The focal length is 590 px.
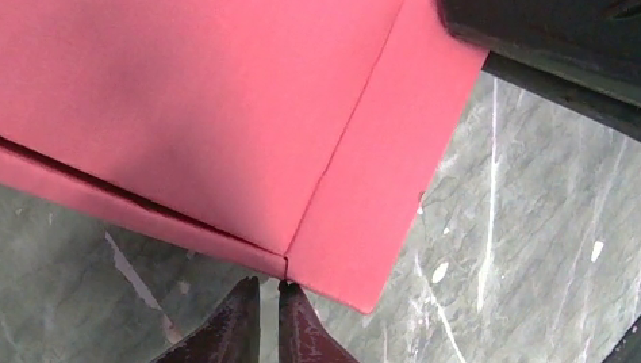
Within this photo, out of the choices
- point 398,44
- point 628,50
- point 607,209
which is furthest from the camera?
point 607,209

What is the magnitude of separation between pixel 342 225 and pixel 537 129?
119 millimetres

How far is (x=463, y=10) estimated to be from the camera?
0.13 m

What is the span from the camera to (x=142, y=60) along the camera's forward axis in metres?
0.10

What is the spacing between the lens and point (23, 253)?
0.390ft

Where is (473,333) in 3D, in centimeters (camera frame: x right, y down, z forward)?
(6.0, 5.9, 22.6)

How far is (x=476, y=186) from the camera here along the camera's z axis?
206 mm

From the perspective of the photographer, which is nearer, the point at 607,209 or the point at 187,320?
the point at 187,320

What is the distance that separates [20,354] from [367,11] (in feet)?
0.35

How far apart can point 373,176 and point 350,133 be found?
0.01m

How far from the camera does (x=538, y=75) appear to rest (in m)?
0.14

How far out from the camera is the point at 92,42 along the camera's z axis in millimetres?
98

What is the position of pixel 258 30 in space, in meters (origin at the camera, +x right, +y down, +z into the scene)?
(-0.012, -0.030, 0.117)

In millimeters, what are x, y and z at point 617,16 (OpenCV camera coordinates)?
(55, -30, 113)

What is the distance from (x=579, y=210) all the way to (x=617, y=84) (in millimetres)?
154

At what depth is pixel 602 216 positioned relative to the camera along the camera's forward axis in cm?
26.5

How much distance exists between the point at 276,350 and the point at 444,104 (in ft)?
0.28

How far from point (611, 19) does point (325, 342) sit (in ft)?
0.26

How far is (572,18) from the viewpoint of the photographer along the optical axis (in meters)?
0.12

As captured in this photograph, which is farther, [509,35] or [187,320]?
[187,320]

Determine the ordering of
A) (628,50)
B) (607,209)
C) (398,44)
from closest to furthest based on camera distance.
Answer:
1. (628,50)
2. (398,44)
3. (607,209)

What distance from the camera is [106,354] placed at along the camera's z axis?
135mm

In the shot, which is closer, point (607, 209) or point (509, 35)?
point (509, 35)
